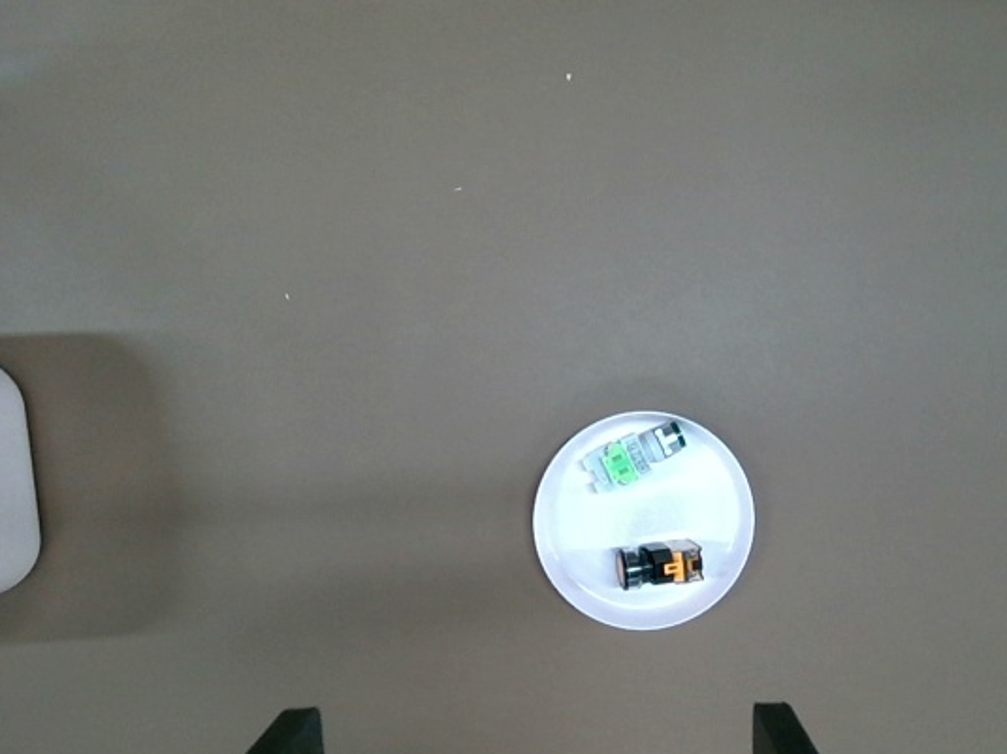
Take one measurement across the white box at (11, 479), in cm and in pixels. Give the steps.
Actual size ≈ 16.8 cm
Opposite edges: (11, 378), (11, 587)
Size in the image = 587 − 378 = 209 px
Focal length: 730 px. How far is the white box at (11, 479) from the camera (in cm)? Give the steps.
Distance = focal length × actual size ÷ size in the image = 730 × 16.8 ÷ 209 = 58.7 cm
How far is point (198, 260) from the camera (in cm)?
59.5
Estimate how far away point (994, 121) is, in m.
0.603
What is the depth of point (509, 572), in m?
0.624
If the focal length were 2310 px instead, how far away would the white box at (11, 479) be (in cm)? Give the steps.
Distance = focal length × actual size ÷ size in the image = 2310 × 16.8 ÷ 209 = 185.7 cm
